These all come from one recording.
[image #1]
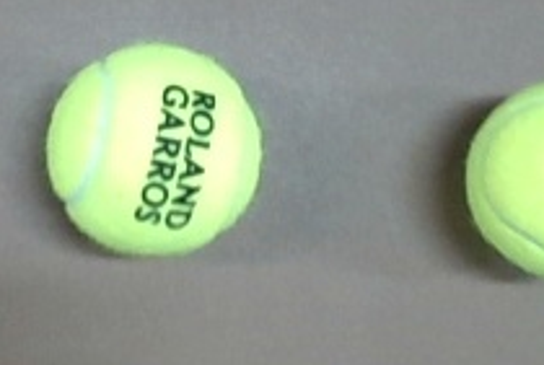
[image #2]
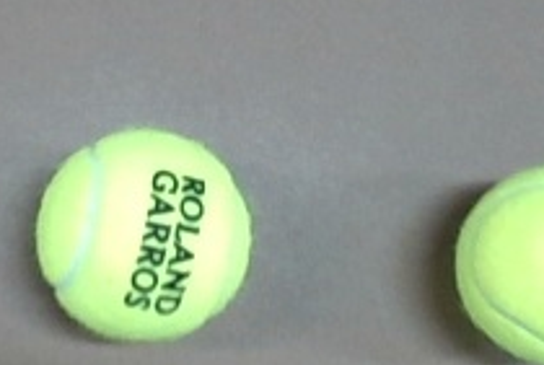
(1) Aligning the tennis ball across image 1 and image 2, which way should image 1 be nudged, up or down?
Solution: Down
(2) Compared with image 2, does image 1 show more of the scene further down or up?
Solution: Down
